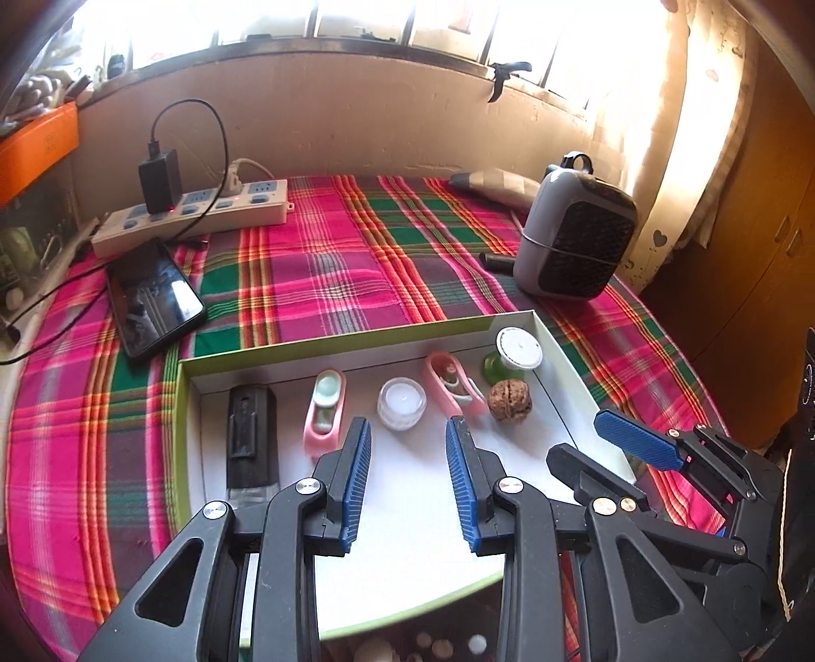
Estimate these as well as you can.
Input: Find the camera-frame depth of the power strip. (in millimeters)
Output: The power strip sits about 277 mm away.
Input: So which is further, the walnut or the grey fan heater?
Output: The grey fan heater is the farther one.
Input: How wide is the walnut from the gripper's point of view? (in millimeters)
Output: 27 mm wide.
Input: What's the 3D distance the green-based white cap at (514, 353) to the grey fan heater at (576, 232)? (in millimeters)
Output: Straight line: 136 mm.
